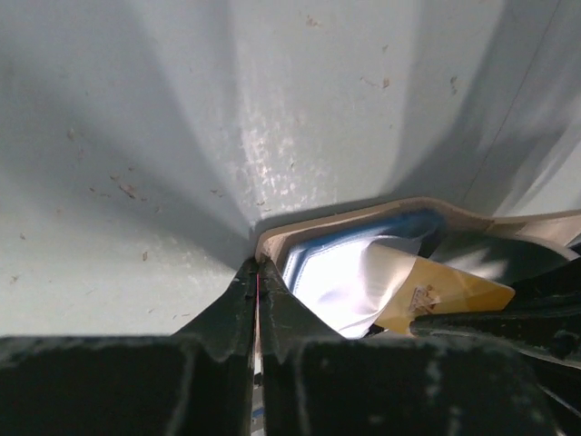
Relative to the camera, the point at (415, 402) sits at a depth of 3 cm.
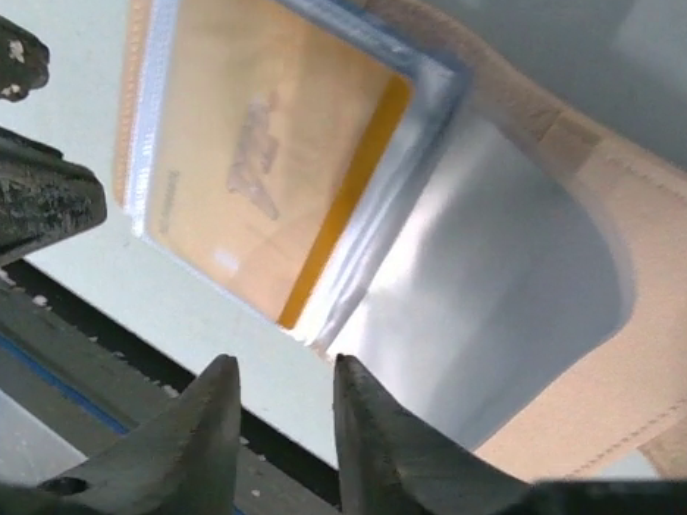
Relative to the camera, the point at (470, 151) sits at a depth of 13 cm.
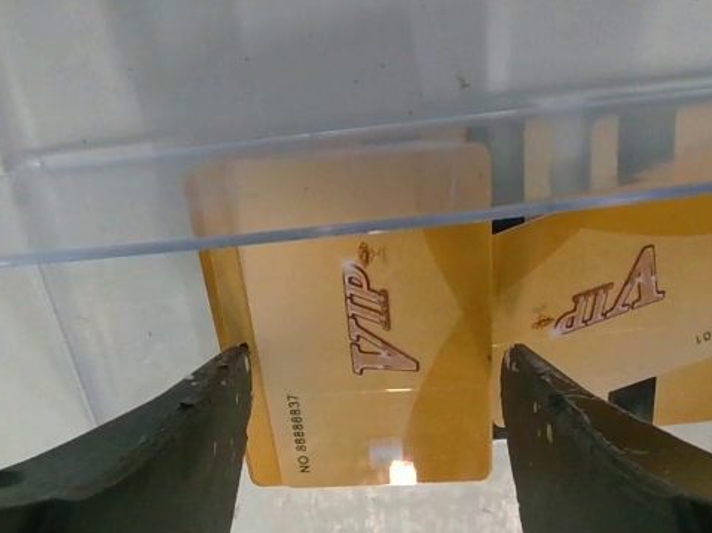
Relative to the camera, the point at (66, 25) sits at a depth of 14 cm.
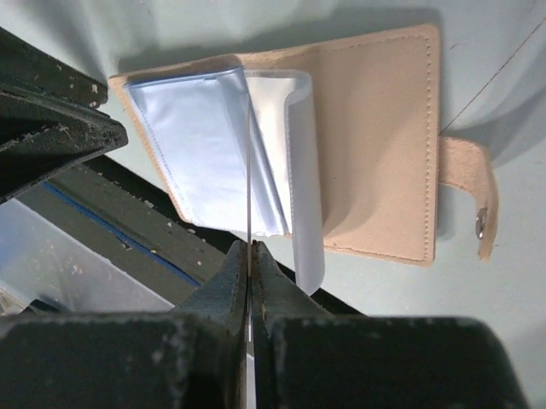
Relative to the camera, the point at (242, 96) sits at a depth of 16 cm.
